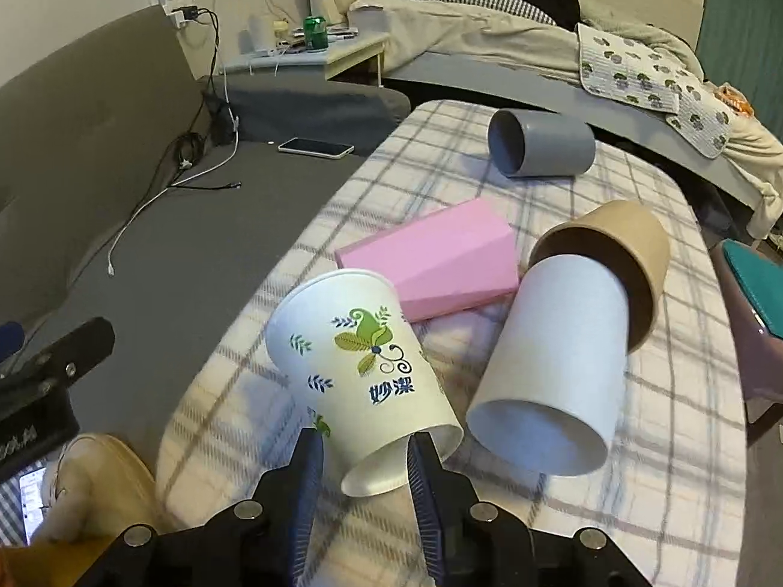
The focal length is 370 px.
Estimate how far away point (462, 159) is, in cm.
34.5
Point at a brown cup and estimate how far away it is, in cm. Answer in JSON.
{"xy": [620, 233], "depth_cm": 15.6}
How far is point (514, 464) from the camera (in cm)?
17.9
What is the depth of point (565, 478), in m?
0.17
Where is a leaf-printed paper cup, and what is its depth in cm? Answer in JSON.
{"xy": [340, 335], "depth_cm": 14.4}
